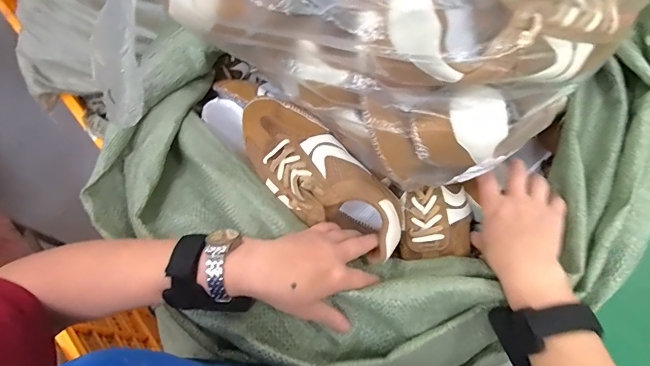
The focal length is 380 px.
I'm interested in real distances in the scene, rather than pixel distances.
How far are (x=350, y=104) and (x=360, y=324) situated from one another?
0.216m

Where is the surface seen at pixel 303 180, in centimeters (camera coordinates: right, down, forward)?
(-2.3, -0.2, 41.1)

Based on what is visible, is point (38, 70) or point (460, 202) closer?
point (460, 202)

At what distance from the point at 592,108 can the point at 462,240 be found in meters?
0.234

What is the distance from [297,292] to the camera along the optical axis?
0.323 meters

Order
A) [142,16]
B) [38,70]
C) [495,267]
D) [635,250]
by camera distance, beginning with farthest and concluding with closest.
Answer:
[38,70], [142,16], [635,250], [495,267]

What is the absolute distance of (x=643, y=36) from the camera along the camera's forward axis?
1.410 ft

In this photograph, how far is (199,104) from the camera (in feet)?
1.669

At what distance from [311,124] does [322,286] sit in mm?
189

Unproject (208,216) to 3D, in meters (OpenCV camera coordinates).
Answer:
(-0.134, 0.038, 0.439)

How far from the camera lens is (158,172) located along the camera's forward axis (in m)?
0.439

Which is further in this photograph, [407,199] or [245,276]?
[407,199]

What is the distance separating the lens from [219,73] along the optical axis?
23.24 inches

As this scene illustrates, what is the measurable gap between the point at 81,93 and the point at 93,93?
2.7 cm

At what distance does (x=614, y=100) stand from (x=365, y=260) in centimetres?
33.2

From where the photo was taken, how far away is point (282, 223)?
15.62 inches

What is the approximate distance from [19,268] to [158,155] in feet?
0.582

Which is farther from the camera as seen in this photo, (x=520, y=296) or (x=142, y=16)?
(x=142, y=16)

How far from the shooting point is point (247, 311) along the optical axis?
1.220ft

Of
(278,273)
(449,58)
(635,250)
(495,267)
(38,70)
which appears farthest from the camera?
(38,70)

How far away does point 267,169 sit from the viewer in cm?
42.3

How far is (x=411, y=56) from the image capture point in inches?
9.76

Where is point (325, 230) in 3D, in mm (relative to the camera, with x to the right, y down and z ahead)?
(0, 49, 387)
